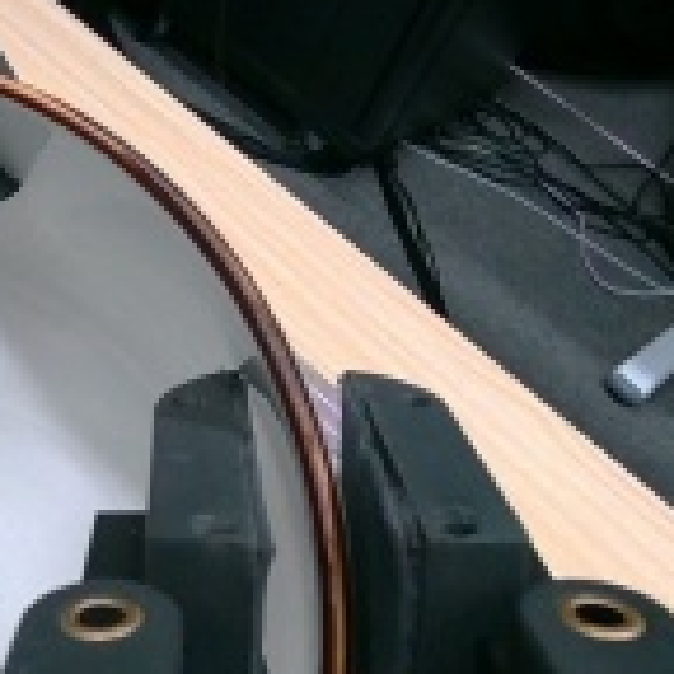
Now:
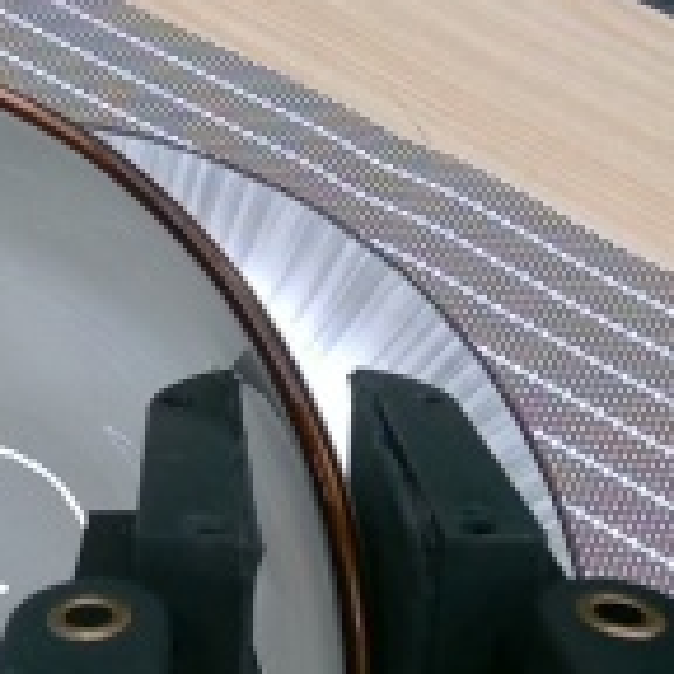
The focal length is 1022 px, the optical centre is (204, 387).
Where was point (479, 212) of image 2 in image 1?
hidden
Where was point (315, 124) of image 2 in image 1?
hidden
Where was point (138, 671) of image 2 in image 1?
on the gripper
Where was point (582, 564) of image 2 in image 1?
out of view
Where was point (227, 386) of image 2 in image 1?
on the gripper
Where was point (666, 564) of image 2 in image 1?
out of view
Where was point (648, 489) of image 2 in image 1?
out of view
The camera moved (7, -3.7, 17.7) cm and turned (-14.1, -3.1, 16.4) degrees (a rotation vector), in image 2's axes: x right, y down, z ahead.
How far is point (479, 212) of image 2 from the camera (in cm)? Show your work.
In image 1: hidden, so can't triangulate
Depth by eye ~ 24.6 cm
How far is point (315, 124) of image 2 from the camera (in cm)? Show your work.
In image 1: hidden, so can't triangulate
Depth by eye ~ 25.6 cm
